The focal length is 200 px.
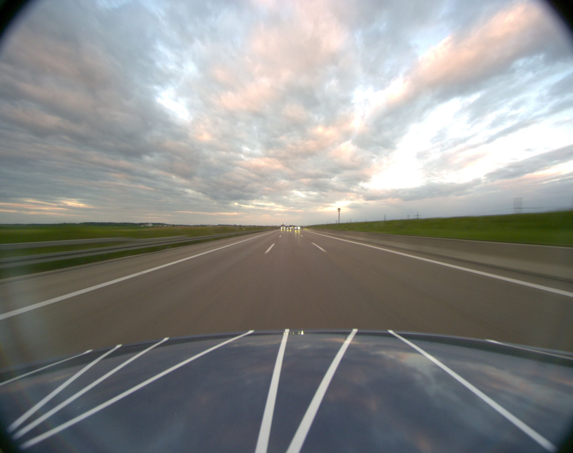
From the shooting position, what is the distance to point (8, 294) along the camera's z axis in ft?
17.9

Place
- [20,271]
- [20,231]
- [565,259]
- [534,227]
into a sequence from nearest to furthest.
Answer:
[565,259], [20,271], [20,231], [534,227]

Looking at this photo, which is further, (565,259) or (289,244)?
(289,244)

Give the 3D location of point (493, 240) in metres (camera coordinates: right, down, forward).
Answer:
(7.95, 0.46, 7.77)

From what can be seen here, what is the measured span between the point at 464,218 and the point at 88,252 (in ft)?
164

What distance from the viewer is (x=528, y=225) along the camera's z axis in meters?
25.2

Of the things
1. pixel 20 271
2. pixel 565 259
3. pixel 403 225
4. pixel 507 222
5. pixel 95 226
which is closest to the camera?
pixel 565 259

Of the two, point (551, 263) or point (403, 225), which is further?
point (403, 225)

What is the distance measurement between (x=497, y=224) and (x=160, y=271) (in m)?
41.7

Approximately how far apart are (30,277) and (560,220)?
4346 centimetres

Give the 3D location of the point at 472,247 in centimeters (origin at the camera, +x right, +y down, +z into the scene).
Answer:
(707, 71, 769)

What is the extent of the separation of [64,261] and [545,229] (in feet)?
135

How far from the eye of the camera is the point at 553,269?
17.4 ft

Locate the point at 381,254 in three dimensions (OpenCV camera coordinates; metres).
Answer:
(5.04, 1.41, 10.85)

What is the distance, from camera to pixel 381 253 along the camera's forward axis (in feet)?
37.1

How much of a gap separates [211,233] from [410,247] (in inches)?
925

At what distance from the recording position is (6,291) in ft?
19.2

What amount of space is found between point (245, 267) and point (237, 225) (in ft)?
139

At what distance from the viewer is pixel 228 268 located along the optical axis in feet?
27.1

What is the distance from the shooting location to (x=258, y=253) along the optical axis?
42.3 feet

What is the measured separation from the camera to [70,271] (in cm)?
797

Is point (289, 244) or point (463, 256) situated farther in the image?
point (289, 244)

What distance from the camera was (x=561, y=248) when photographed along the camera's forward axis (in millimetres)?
5981
